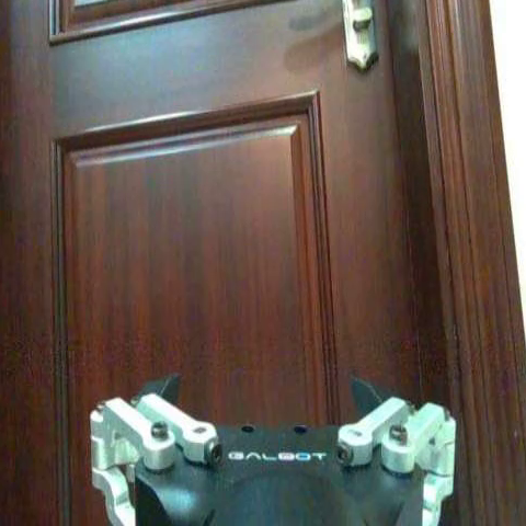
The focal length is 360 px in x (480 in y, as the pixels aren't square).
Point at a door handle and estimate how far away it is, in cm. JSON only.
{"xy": [361, 48], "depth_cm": 55.4}
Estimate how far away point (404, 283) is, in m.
0.527
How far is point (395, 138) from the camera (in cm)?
54.5
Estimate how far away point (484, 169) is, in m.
0.421
